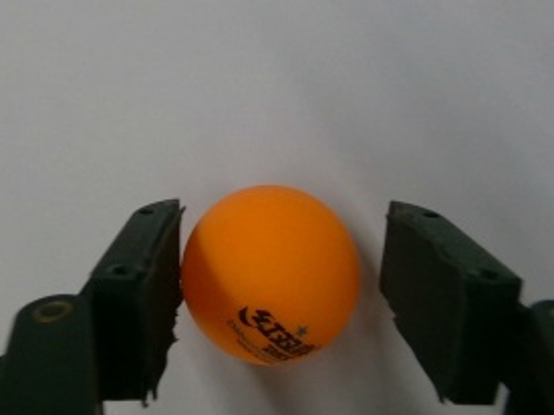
dist the orange ball near 270,272 to the point at 95,144? -> I'd say 0.084 m.
Determine whether the orange ball near 270,272 or the point at 422,57 is closer to the camera. -> The orange ball near 270,272 is nearer the lens.
How far into the scene is the point at 95,144, counting from the camera? -> Roughly 0.136 m from the viewpoint.
